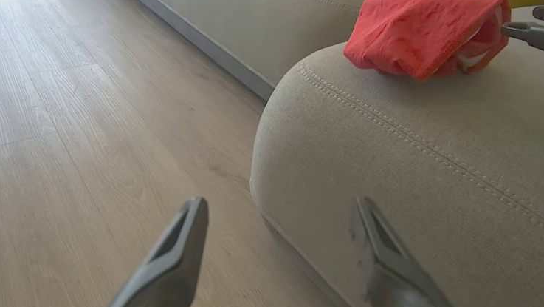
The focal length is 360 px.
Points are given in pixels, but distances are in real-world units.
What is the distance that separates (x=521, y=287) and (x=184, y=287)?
1.021ft

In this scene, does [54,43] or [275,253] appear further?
[54,43]

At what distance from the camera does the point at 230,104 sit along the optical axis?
1000 mm

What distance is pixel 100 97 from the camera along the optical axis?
3.147ft

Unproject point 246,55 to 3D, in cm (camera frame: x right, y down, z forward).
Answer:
(-6.7, -24.8, 92.9)

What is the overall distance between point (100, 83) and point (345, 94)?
83.4cm

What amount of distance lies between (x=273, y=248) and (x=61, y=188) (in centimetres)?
42.0

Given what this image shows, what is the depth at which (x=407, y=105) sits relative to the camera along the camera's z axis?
0.370 metres

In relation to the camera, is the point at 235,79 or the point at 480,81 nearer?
the point at 480,81

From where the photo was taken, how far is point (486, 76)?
1.303 ft

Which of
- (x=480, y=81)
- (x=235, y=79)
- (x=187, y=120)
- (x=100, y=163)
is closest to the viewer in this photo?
(x=480, y=81)

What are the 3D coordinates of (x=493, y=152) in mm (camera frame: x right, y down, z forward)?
(202, -2, 319)

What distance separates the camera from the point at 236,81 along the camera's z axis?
1108 millimetres

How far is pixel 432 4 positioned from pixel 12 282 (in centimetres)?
67.0

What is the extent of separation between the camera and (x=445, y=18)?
34.1 cm

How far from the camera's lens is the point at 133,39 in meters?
1.269

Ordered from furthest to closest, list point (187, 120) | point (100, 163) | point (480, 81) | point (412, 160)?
point (187, 120), point (100, 163), point (480, 81), point (412, 160)

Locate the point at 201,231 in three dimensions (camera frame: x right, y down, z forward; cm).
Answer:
(-1.9, 2.1, 9.9)

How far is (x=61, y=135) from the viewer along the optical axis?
82.1 cm

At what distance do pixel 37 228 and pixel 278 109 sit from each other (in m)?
0.470

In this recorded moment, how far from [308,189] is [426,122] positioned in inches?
6.33

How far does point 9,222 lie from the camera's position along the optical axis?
0.624 m

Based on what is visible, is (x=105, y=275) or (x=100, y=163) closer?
(x=105, y=275)
